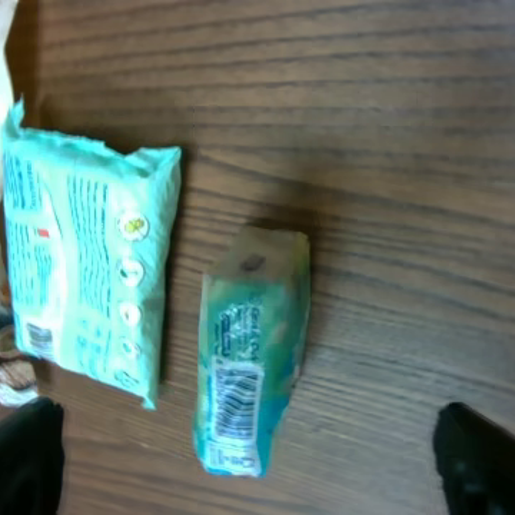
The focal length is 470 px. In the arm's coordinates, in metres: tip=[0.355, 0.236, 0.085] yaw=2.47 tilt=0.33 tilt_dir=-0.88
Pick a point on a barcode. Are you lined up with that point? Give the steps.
Barcode: at (239, 381)
Spot straight below the gripper: (340, 267)
Gap right in the picture ≈ -0.022 m
Gap up in the picture ≈ -0.021 m
Picture right, in the arm's axes = (cos(yaw), sin(yaw)) = (cos(2.47), sin(2.47)) = (-0.783, 0.622)
Picture up, in the arm's axes = (-sin(yaw), cos(yaw)) = (-0.622, -0.783)
Move = gap right × picture right + gap up × picture up = -0.022 × (-0.783, 0.622) + (-0.021) × (-0.622, -0.783) = (0.030, 0.003) m
Goal = tip + move = (0.355, 0.236) + (0.030, 0.003) = (0.385, 0.239) m
Distance to move = √(0.030² + 0.003²) = 0.030 m
Lined up (within 0.02 m)? 0.030 ≥ 0.02, so no
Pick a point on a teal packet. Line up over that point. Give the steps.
Teal packet: at (89, 195)
Spot straight below the gripper: (340, 267)
Gap right in the picture ≈ -0.089 m
Gap up in the picture ≈ 0.028 m
Picture right, in the arm's axes = (cos(yaw), sin(yaw)) = (cos(2.47), sin(2.47)) = (-0.783, 0.622)
Picture up, in the arm's axes = (-sin(yaw), cos(yaw)) = (-0.622, -0.783)
Move = gap right × picture right + gap up × picture up = -0.089 × (-0.783, 0.622) + 0.028 × (-0.622, -0.783) = (0.052, -0.077) m
Goal = tip + move = (0.355, 0.236) + (0.052, -0.077) = (0.407, 0.159) m
Distance to move = √(0.052² + (-0.077)²) = 0.093 m
Already lined up (within 0.02 m)? 0.093 ≥ 0.02, so no
